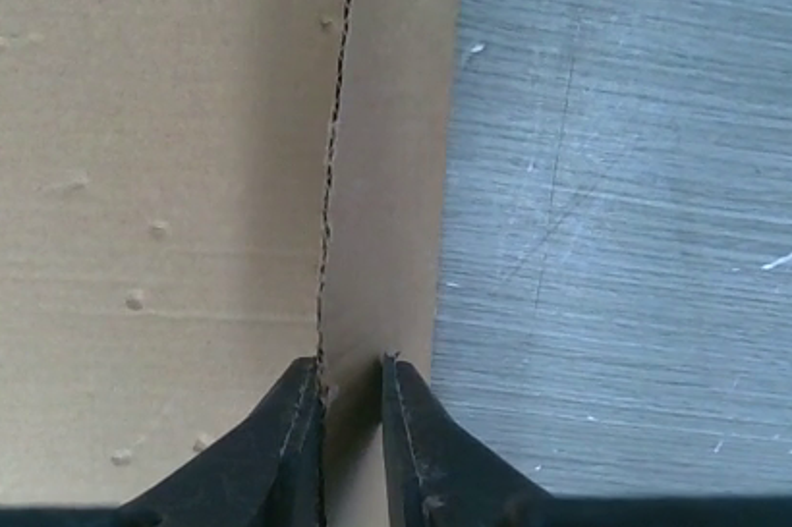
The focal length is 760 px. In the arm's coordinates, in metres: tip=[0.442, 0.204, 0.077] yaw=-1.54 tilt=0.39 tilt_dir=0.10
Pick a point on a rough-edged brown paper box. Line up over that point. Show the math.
Rough-edged brown paper box: at (49, 37)
Going straight down, the gripper lands at: (347, 369)
Gap right in the image ≈ -0.072 m
Gap up in the image ≈ 0.053 m
Image right, in the arm's axes = (cos(yaw), sin(yaw)) = (cos(-1.54), sin(-1.54)) = (0.031, -1.000)
Image up, in the arm's axes = (-sin(yaw), cos(yaw)) = (1.000, 0.031)
Move = gap right × image right + gap up × image up = -0.072 × (0.031, -1.000) + 0.053 × (1.000, 0.031) = (0.051, 0.074) m
Goal = tip + move = (0.442, 0.204) + (0.051, 0.074) = (0.493, 0.278) m
Length of the move = √(0.051² + 0.074²) = 0.090 m
Already lined up (within 0.02 m)? 0.090 ≥ 0.02, so no
